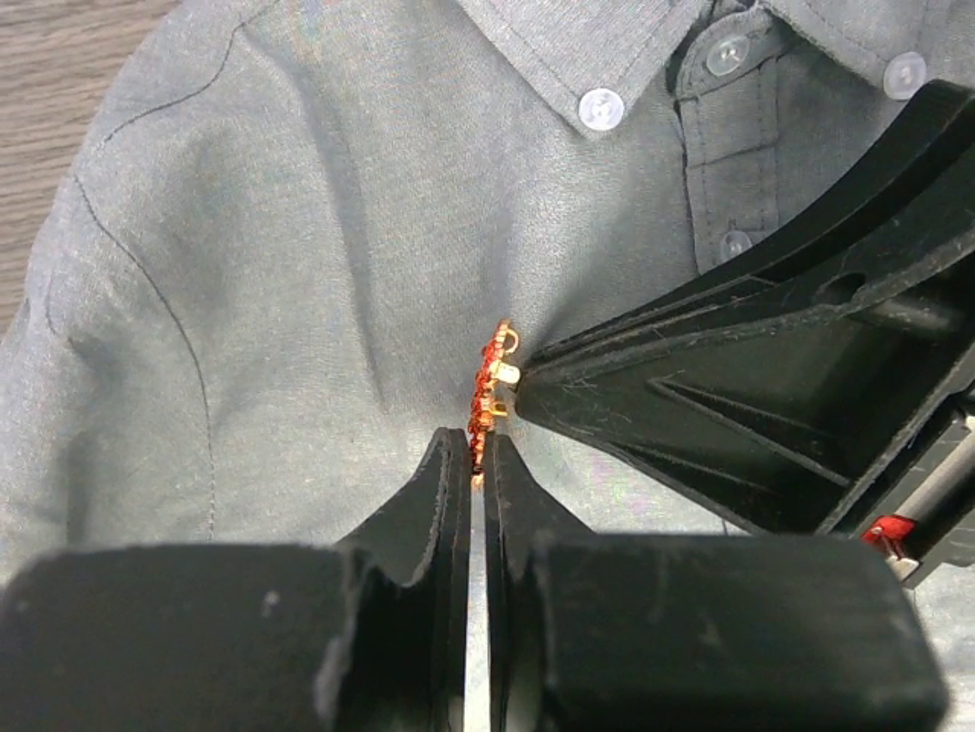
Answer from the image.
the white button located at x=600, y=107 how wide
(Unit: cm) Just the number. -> 1.2
